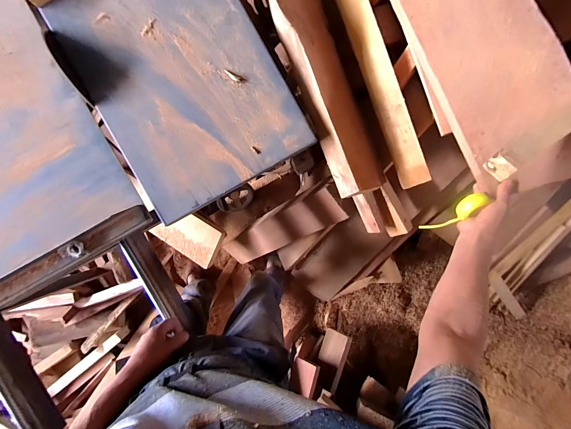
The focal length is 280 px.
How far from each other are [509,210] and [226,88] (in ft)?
3.474

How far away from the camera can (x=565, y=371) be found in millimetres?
1192

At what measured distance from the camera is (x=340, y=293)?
4.224ft

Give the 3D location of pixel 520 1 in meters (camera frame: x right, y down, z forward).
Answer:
(0.467, -0.422, 0.547)

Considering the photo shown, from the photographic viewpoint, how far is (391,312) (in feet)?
4.330

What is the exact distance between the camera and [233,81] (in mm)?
619

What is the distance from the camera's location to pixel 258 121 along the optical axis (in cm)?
62.6

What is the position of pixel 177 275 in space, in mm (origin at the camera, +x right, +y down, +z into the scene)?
(-526, 299, 1344)

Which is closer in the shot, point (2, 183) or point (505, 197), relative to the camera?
point (505, 197)

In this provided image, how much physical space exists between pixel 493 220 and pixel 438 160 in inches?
13.42

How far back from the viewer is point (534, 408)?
1141mm

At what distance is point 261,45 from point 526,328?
161.9cm

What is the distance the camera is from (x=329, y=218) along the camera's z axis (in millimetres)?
876

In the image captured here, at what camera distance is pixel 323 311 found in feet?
4.190

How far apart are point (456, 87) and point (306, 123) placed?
0.327 m

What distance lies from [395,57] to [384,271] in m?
0.832

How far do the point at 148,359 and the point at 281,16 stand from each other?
30.34 inches

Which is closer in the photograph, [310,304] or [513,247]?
[513,247]

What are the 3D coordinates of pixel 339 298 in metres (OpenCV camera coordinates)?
(0.255, 0.395, 1.302)

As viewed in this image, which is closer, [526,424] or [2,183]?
[2,183]

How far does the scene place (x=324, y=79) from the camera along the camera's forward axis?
0.649 meters

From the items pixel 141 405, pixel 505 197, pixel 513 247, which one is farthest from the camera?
pixel 513 247

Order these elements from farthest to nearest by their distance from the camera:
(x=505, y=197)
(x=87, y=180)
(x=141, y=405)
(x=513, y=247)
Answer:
(x=513, y=247) > (x=87, y=180) > (x=505, y=197) > (x=141, y=405)
